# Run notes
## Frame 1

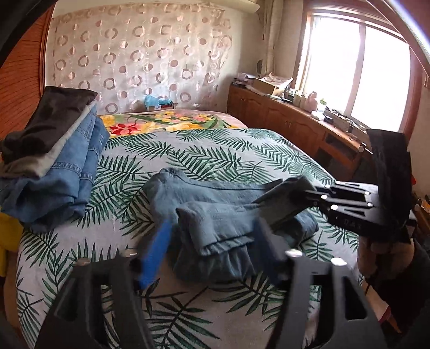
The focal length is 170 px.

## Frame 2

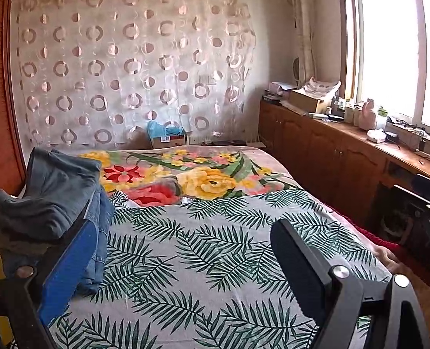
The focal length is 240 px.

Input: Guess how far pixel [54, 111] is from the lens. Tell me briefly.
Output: That's 65.1 inches.
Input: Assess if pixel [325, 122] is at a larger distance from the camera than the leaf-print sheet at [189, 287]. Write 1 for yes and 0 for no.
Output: 1
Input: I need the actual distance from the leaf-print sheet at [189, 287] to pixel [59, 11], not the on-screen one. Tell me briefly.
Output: My estimate is 84.8 inches.
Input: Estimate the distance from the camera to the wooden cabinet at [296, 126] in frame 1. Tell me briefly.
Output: 49.7 inches.
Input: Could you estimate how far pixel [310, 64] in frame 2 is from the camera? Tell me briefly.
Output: That's 74.5 inches.
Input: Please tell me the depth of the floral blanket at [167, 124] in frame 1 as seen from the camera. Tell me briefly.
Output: Roughly 41.6 inches.
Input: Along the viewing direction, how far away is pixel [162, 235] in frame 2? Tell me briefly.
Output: I'd say 18.0 inches.
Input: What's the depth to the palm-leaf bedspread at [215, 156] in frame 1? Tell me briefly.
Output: Its depth is about 13.4 inches.
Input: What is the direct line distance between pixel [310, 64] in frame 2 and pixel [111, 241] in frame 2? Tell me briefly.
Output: It's about 84.1 inches.
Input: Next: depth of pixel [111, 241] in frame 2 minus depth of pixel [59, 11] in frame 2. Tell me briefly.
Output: Around -35.3 inches, I think.
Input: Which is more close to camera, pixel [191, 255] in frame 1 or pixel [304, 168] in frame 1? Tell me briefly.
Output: Pixel [191, 255] in frame 1 is the nearer one.
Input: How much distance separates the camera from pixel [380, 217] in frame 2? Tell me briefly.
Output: It's roughly 50.4 inches from the lens.
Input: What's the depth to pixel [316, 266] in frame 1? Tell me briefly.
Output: It's 2.5 inches away.
